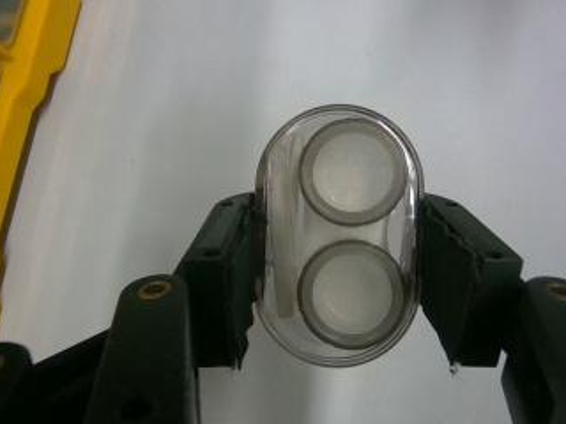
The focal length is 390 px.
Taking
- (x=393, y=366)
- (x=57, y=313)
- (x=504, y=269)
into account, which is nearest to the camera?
(x=504, y=269)

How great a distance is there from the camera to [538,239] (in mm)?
188

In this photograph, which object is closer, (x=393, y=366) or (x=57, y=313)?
(x=393, y=366)

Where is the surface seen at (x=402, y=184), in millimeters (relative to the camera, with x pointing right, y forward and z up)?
(26, 82, 6)

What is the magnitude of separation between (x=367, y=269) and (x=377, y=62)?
17.3 centimetres

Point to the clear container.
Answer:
[340, 235]

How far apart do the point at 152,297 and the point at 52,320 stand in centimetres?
17.8

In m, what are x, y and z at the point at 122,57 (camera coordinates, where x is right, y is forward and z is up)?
(-0.097, 0.238, 0.095)

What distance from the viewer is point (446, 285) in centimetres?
7.8

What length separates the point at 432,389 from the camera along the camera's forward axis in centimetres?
18.0

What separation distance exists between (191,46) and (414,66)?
0.435 ft

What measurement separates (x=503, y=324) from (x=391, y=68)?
0.18 meters

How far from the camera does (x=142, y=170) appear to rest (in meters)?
0.22

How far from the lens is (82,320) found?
0.674 ft

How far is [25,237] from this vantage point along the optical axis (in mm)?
219

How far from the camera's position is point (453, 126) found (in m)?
0.20

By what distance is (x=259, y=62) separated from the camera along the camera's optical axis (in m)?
0.23

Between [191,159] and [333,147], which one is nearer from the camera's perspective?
[333,147]
